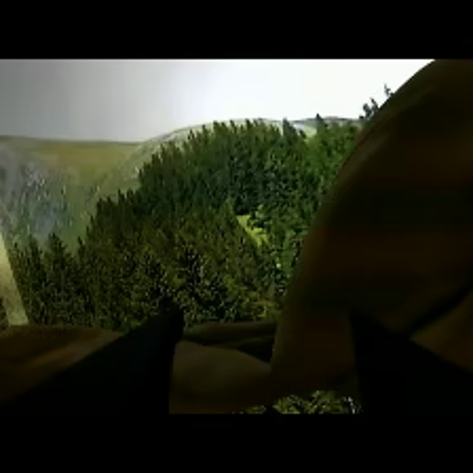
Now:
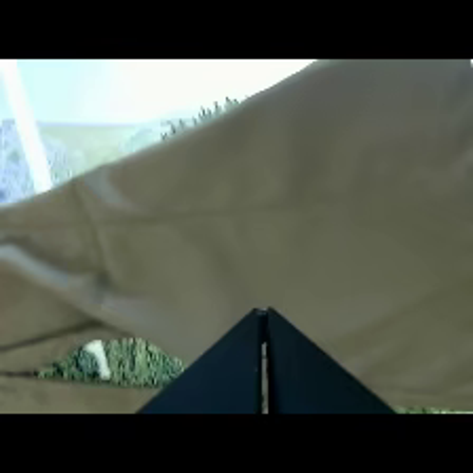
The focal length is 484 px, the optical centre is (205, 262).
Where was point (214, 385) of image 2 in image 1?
on the gripper
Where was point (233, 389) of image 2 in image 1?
on the gripper
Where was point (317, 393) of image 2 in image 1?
on the gripper
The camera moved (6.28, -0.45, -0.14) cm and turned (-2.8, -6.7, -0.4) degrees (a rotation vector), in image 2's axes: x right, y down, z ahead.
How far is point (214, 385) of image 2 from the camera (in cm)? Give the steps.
In image 1: it moves with the camera, so can't triangulate
Depth by eye ~ 11.0 cm
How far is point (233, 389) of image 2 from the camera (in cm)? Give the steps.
In image 1: it moves with the camera, so can't triangulate
Depth by eye ~ 10.8 cm
